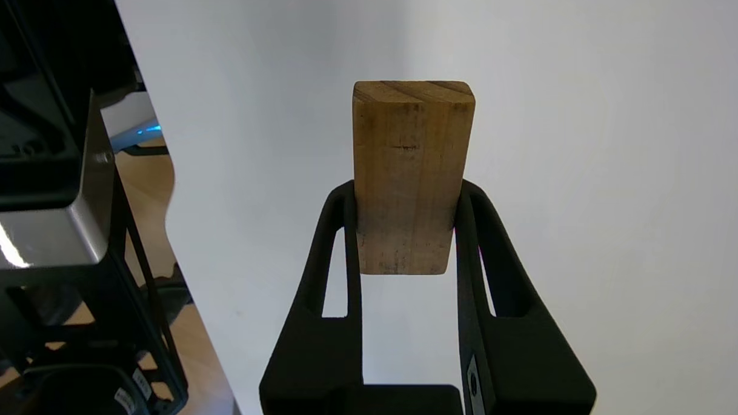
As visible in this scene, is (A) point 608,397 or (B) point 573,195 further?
(A) point 608,397

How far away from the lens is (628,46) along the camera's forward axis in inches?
10.85

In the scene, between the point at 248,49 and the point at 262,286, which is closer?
the point at 248,49

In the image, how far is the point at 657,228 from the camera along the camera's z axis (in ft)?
1.14

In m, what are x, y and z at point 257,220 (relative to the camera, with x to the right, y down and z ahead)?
(-0.094, 0.011, 0.328)

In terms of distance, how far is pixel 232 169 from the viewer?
305 millimetres

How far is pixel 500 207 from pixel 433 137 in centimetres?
25.5

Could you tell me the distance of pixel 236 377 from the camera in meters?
0.42

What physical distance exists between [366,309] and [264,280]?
0.10 metres

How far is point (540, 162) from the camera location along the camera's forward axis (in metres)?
0.31

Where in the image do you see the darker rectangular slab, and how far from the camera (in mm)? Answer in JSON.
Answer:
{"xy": [409, 172], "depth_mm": 102}

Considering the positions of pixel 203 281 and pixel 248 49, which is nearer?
pixel 248 49

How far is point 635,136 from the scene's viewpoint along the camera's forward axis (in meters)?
0.31

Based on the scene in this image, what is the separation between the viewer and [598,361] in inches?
16.85

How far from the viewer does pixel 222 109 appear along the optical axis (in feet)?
0.93

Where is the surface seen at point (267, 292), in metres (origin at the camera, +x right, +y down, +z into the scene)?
(-0.095, 0.080, 0.364)

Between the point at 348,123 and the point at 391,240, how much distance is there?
0.19 m

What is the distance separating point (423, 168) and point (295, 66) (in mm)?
204
